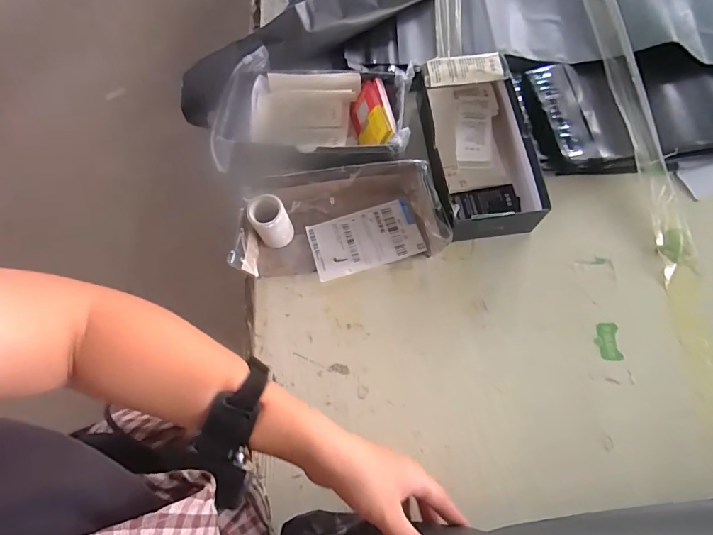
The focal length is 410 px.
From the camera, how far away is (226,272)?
5.892 ft

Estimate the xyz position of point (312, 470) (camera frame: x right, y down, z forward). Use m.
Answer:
(-0.035, 0.161, 0.324)

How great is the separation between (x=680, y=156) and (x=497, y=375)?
36.0 centimetres

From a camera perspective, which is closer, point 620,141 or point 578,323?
point 578,323

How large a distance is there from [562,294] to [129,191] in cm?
198.5

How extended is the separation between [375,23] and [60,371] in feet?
1.848

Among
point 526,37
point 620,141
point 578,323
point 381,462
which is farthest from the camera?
point 526,37

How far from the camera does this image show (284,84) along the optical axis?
1.716ft

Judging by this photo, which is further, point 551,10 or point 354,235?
point 551,10

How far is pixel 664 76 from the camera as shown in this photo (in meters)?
0.531

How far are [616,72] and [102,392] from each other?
66.6 centimetres

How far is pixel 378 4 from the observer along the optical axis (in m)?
0.572

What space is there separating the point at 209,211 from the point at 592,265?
65.87 inches

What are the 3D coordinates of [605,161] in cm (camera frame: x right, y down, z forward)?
(30.2, -12.8, 49.5)

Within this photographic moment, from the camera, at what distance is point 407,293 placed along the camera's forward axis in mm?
474

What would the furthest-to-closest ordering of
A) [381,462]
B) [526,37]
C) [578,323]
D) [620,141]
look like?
[526,37]
[620,141]
[578,323]
[381,462]

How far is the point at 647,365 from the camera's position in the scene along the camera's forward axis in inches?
17.04

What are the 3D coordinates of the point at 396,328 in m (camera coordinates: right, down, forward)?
(0.045, 0.069, 0.462)

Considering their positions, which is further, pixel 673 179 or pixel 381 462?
pixel 673 179

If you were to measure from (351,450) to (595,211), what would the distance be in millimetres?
394

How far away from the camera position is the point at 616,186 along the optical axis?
1.608ft

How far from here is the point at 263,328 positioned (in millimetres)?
477

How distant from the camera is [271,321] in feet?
1.570
